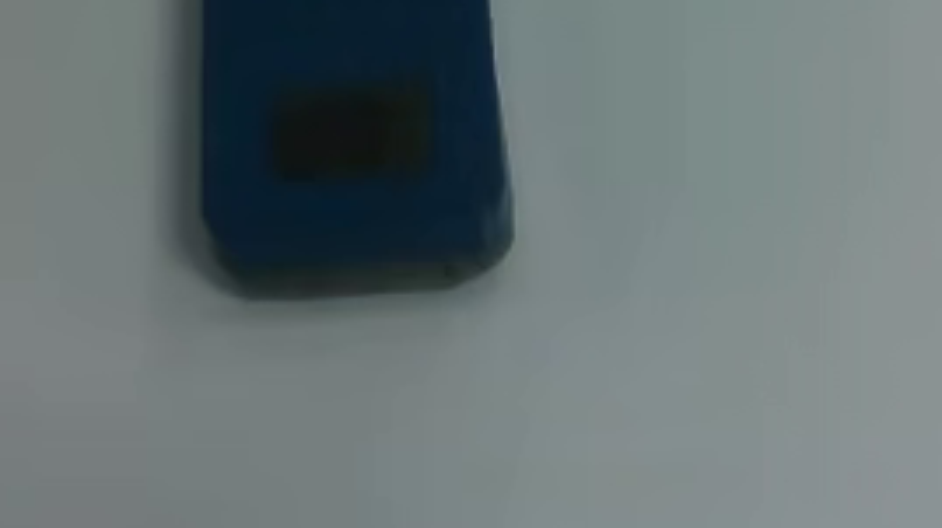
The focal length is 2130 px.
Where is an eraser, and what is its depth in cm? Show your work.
Pixel: (351, 12)
Endpoints: (200, 36), (489, 10)
Size in pixels = √((489 - 200)² + (36 - 10)²) = 290 px
Physical size ≈ 5.4 cm
Distance from the camera = focal length × physical size / size in pixels = 2130 × 5.4 / 290 = 39.7 cm
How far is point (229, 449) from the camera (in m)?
0.38
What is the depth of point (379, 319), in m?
0.39
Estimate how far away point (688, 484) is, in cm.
37.3
